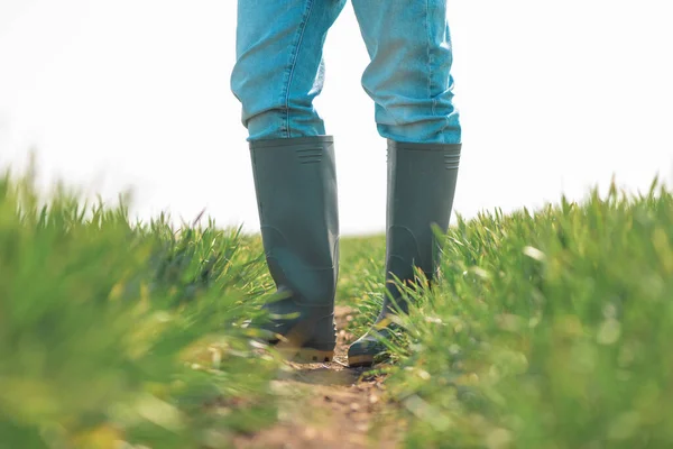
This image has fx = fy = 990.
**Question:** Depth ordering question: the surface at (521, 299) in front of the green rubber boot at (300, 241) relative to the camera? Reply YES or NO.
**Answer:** YES

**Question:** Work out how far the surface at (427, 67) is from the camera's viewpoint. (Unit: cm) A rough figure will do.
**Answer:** It's about 161 centimetres away.

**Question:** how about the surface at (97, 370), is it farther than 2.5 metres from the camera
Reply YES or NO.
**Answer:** NO

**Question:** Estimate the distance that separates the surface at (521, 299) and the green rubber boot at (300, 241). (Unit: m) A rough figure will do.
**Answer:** They're about 0.50 metres apart.

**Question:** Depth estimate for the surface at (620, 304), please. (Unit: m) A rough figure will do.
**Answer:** Maybe 1.15 metres.

